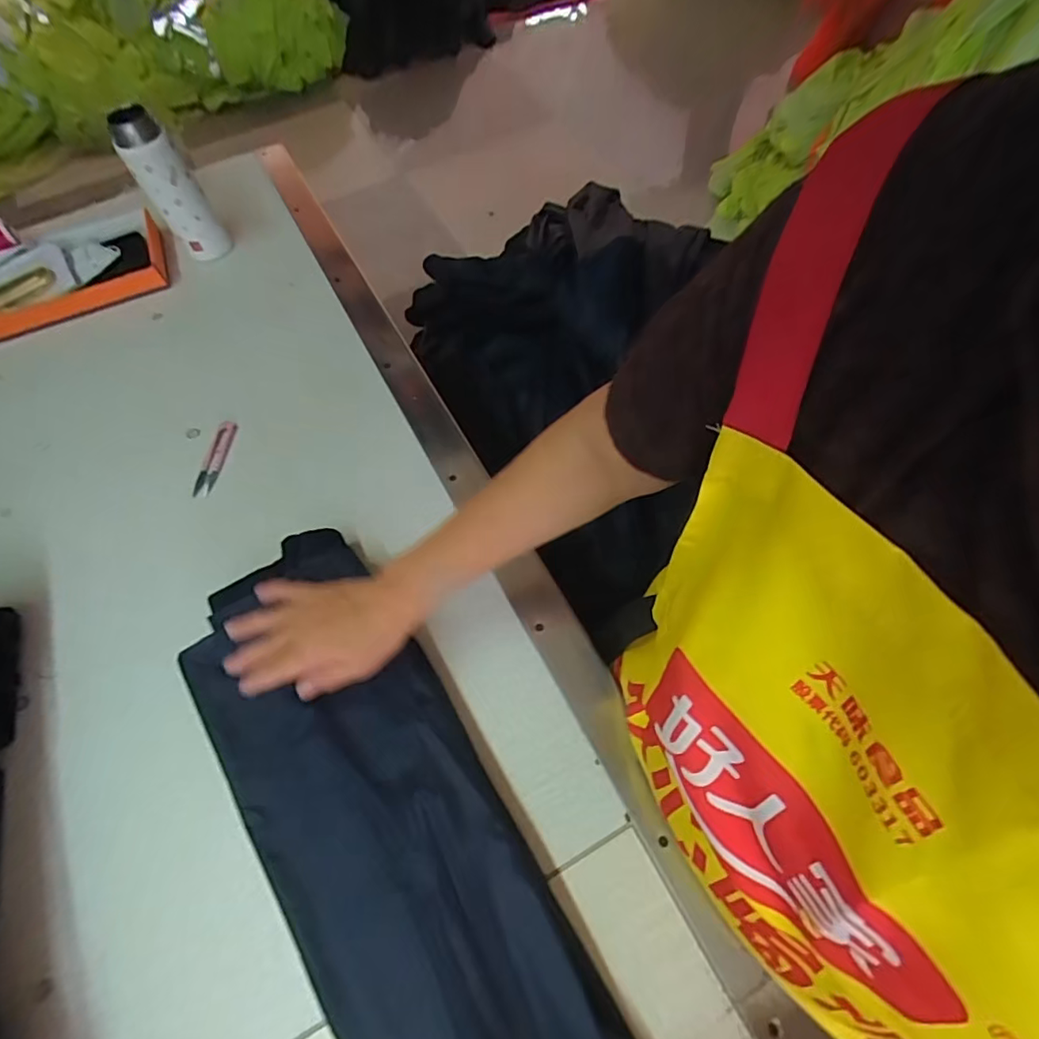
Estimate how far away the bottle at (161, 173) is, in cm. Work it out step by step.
Endpoints: (119, 107), (215, 259)
Physical span: about 24.8 cm
Apparent span = sqrt((215 - 119)^2 + (259 - 107)^2) = 180 px
Focal length: about 540 px
Distance from the camera = focal length * physical span / apparent span = 540 * 24.8 / 180 = 74.4 cm
